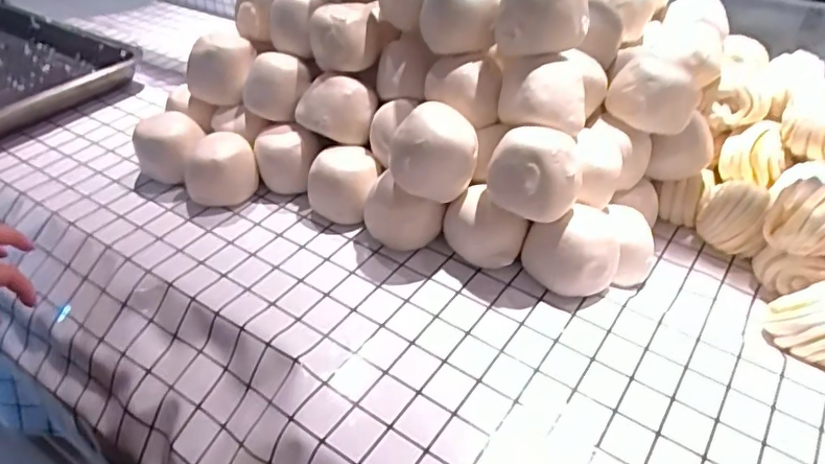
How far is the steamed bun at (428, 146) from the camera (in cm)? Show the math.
Endpoints: (433, 101), (434, 201)
Actual span ≈ 10.3 cm
Span in the image = √((434 − 433)² + (201 − 101)²) = 100 px
Focal length ≈ 580 px
Depth = focal length × actual span / span in the image = 580 × 10.3 / 100 = 59.7 cm
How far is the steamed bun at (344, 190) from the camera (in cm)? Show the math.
Endpoints: (343, 145), (344, 225)
Actual span ≈ 9.2 cm
Span in the image = √((344 − 343)² + (225 − 145)²) = 80 px
Depth = focal length × actual span / span in the image = 580 × 9.2 / 80 = 66.7 cm
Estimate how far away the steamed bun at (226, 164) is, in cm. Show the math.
Endpoints: (183, 175), (259, 175)
Actual span ≈ 9.2 cm
Span in the image = 259 − 183 = 76 px
Depth = focal length × actual span / span in the image = 580 × 9.2 / 76 = 70.2 cm
